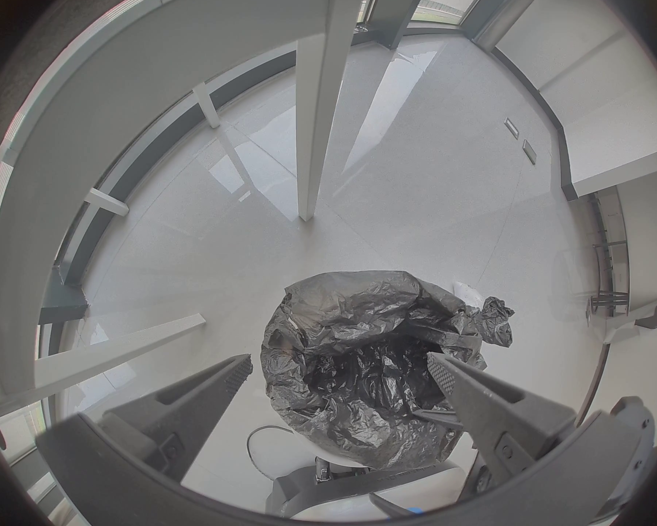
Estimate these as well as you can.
point (x=163, y=252) z-depth: 36 cm
camera-nearest of point (x=347, y=198) and point (x=459, y=160): Point (x=347, y=198)
dist point (x=347, y=198) to point (x=163, y=252): 46 cm
est. distance point (x=459, y=160) to point (x=433, y=232): 31 cm
true distance point (x=237, y=377) to point (x=438, y=274): 51 cm
